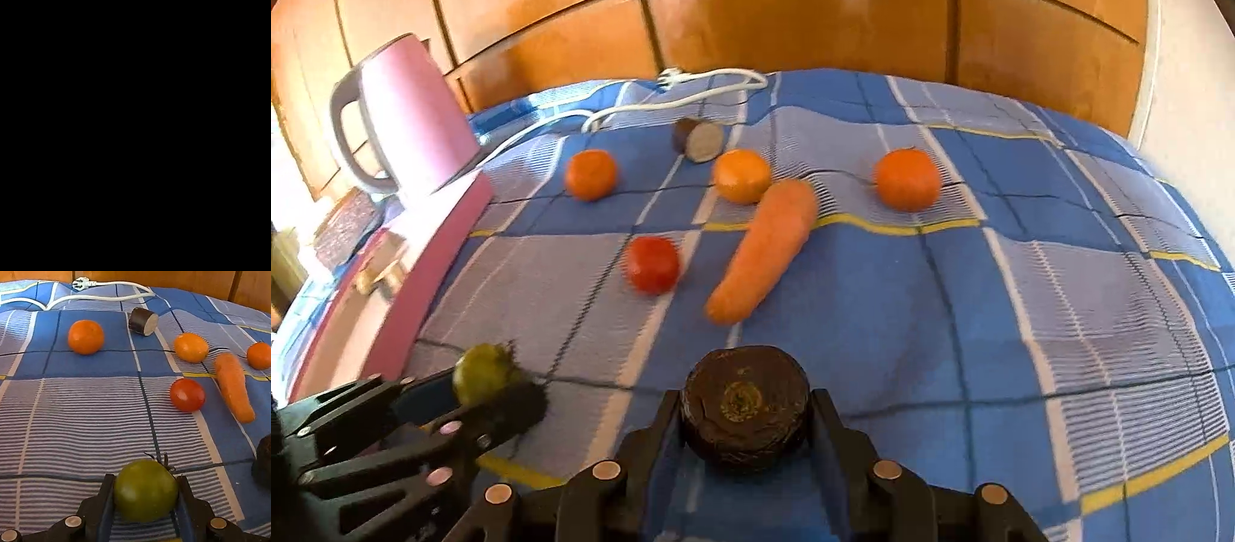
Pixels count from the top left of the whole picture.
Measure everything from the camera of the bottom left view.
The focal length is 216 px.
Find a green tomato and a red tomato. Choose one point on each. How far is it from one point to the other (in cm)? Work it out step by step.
Green tomato: pixel (146, 489), depth ~ 9.9 cm
Red tomato: pixel (187, 394), depth ~ 16.7 cm
Offset in the image plane ~ 6.4 cm
Depth offset = 16.7 - 9.9 = 6.8 cm
Total distance = sqrt(offset in the image plane**2 + depth offset**2) = sqrt(6.4**2 + 6.8**2) = 9.3 cm
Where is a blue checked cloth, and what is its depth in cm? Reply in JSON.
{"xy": [83, 419], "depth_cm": 15.9}
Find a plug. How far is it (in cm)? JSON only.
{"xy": [81, 284], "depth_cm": 36.7}
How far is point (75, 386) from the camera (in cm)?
18.3
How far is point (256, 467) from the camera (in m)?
0.14
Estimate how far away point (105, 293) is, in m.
0.33
